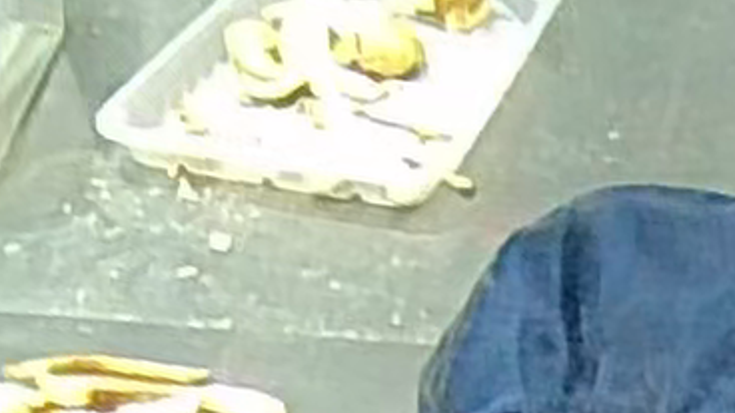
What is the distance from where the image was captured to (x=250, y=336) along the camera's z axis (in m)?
0.480

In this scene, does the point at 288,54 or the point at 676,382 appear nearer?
the point at 676,382

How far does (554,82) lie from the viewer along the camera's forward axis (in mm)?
613

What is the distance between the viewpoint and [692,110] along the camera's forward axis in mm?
610

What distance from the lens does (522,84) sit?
60.3cm

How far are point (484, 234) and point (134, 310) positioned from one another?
12.1cm

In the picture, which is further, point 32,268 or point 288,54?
point 288,54

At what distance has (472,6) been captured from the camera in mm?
654

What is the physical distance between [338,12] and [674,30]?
14.5 centimetres

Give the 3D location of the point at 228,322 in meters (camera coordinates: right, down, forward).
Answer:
(-0.044, 0.037, 0.487)

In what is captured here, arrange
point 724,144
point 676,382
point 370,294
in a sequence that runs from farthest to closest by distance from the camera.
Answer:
point 724,144 > point 370,294 > point 676,382

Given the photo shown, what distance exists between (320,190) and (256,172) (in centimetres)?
2.7

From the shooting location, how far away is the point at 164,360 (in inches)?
18.21

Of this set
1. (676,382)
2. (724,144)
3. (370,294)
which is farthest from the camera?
(724,144)

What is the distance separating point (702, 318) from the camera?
0.223 metres

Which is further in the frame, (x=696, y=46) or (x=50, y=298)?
(x=696, y=46)

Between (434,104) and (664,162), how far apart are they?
91mm

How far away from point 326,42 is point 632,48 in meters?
0.128

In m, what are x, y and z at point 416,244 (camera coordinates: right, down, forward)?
(0.017, 0.013, 0.521)

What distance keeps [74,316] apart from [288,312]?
67 mm

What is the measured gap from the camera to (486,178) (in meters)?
0.555

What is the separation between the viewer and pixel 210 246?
526 millimetres

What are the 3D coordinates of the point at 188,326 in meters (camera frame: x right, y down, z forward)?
(-0.056, 0.038, 0.485)
